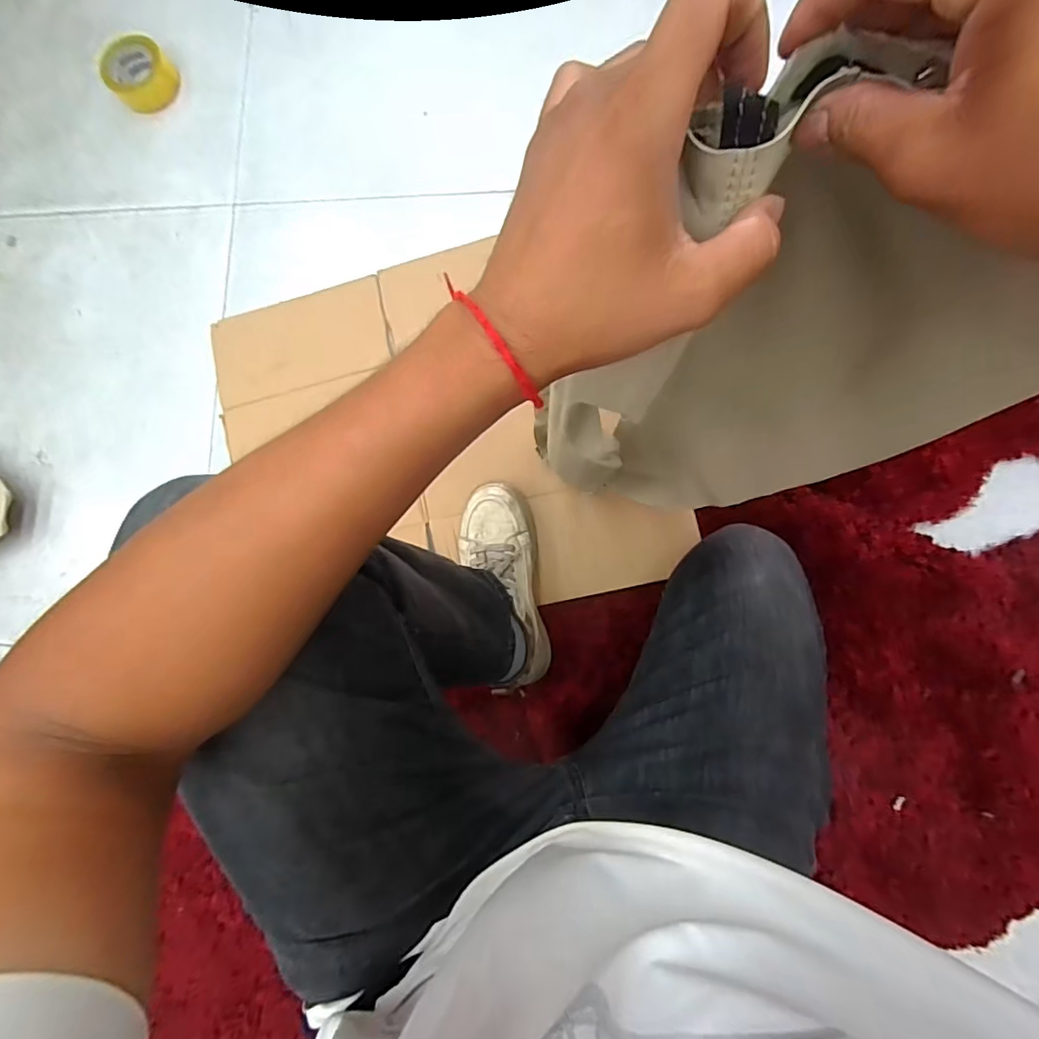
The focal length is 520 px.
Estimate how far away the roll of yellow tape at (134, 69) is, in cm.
90.2
